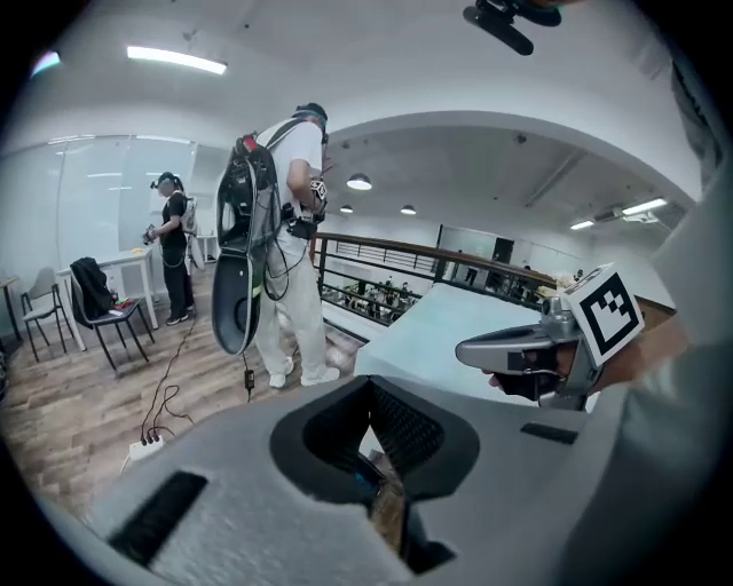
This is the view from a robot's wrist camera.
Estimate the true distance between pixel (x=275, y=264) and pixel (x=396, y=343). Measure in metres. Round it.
About 0.65 metres, straight-line.

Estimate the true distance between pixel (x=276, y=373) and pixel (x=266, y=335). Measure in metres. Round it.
About 0.30 metres, straight-line.

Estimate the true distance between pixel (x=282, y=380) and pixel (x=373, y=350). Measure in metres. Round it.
About 1.00 metres, straight-line.

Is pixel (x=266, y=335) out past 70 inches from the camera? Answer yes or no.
no

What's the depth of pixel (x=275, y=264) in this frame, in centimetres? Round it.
I'd estimate 74 centimetres.

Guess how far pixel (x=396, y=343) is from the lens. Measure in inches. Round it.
15 inches or so.

